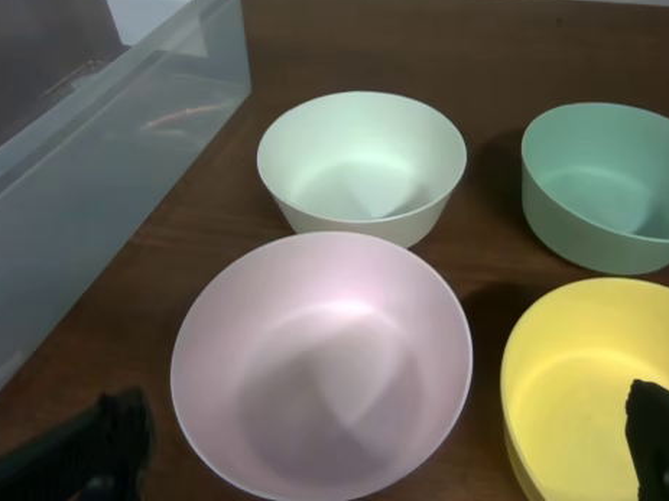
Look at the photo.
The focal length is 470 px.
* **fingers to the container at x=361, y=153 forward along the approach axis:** 25.5 cm
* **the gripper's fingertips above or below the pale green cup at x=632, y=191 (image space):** below
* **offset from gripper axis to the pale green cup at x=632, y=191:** right by 17.2 cm / down by 3.1 cm
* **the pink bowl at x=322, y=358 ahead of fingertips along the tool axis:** 11.8 cm
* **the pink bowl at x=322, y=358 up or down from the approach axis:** down
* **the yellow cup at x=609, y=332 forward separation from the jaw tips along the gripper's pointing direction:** 11.9 cm
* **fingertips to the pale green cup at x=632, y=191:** 29.1 cm
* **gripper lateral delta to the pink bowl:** left by 2.9 cm
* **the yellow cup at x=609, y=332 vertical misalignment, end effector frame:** down by 6.6 cm
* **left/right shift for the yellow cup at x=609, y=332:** right by 11.3 cm
